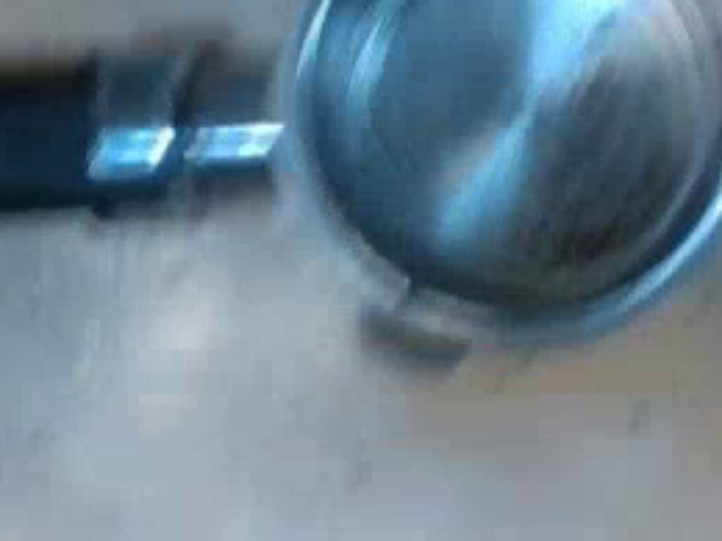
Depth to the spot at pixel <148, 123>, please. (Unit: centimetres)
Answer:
24.2cm
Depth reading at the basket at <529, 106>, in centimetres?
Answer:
23.6cm
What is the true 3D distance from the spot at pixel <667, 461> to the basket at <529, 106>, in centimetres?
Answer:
5.5cm
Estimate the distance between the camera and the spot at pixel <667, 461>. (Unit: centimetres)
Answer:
24.1cm
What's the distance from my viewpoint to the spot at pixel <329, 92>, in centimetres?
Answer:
23.4cm
